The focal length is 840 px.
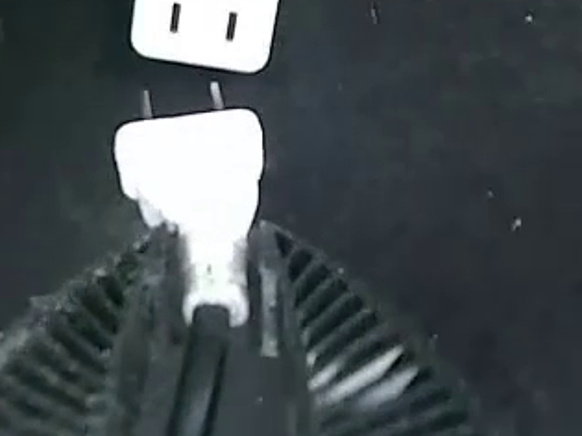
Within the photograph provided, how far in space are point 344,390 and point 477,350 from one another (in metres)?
0.139

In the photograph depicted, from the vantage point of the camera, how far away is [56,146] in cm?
19.2

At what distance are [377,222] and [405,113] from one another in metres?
0.028

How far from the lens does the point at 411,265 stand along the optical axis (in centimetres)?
21.5

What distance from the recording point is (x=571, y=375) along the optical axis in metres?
0.233

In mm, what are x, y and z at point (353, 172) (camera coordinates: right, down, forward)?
(15, -11, 203)

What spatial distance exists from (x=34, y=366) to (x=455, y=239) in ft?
0.449

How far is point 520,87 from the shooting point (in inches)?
7.86

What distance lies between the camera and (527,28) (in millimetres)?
194

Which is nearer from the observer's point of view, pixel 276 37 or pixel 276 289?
pixel 276 289

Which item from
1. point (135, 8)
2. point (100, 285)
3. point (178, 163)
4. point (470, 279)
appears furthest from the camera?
point (470, 279)

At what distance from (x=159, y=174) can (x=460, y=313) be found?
113 mm

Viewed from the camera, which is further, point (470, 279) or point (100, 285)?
point (470, 279)

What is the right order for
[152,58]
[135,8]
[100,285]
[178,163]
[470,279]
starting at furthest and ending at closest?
[470,279] → [152,58] → [135,8] → [178,163] → [100,285]

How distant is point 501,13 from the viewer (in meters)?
0.192

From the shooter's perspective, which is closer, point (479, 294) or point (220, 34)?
point (220, 34)

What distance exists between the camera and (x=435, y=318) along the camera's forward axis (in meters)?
0.222

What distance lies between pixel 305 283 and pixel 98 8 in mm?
97

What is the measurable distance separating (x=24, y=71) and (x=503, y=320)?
0.443ft

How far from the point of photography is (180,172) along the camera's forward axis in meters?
0.136

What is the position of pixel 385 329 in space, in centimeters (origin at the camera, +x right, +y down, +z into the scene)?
(1.1, 1.3, 10.3)

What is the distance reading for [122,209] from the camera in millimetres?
200

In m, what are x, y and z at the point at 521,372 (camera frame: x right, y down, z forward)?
(0.061, 0.040, 0.231)
